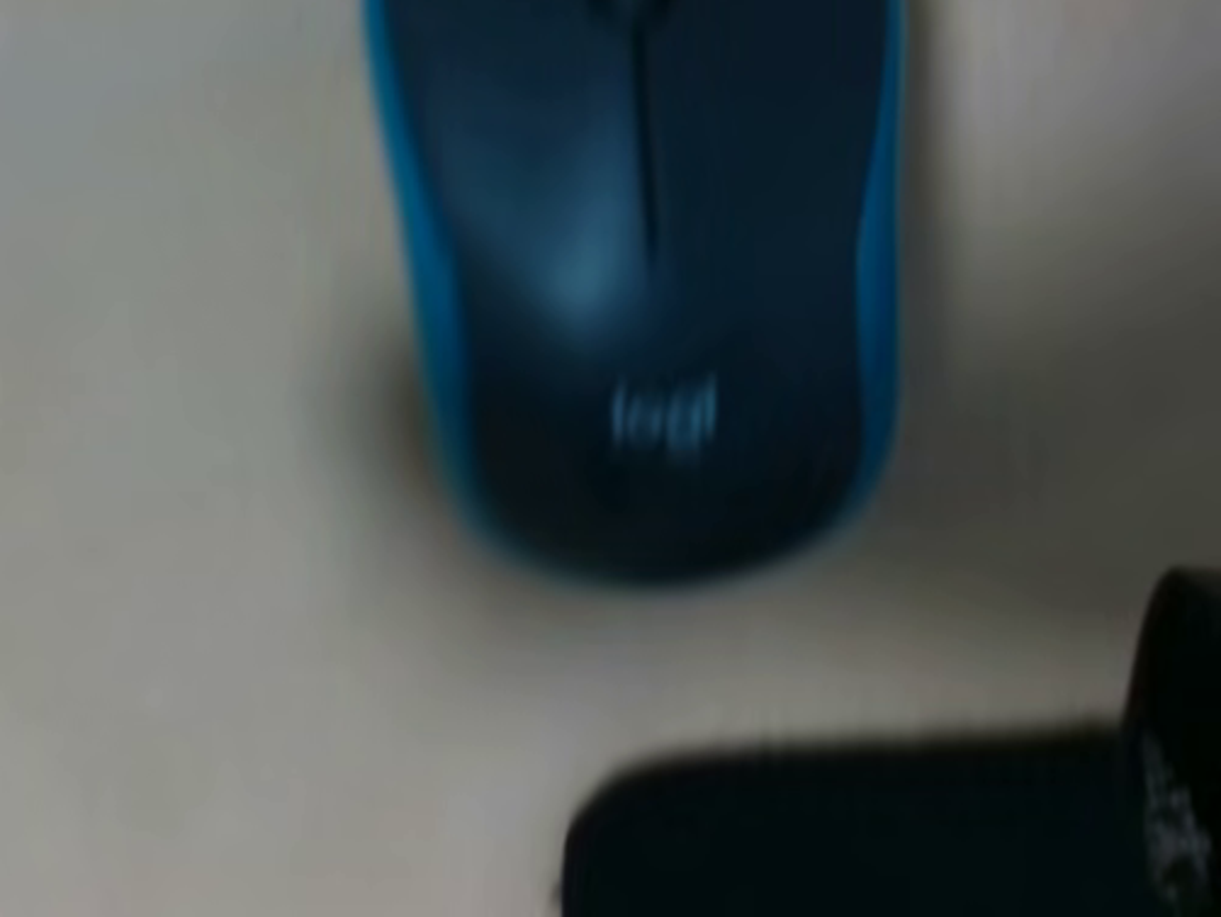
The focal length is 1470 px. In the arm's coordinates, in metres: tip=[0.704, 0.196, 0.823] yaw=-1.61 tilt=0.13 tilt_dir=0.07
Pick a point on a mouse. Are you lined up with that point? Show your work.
Mouse: at (638, 164)
Where the gripper would land: (489, 508)
Offset right in the picture ≈ 0.015 m
Offset up in the picture ≈ 0.039 m
Picture right, in the arm's axes = (cos(yaw), sin(yaw)) = (cos(-1.61), sin(-1.61)) = (-0.039, -0.999)
Picture up, in the arm's axes = (-sin(yaw), cos(yaw)) = (0.999, -0.039)
Move = offset right · picture right + offset up · picture up = 0.015 · (-0.039, -0.999) + 0.039 · (0.999, -0.039) = (0.038, -0.017) m
New position = tip + move = (0.704, 0.196) + (0.038, -0.017) = (0.742, 0.179) m
Distance to move = √(0.038² + (-0.017)²) = 0.042 m
Lined up (within 0.02 m)? 0.042 ≥ 0.02, so no
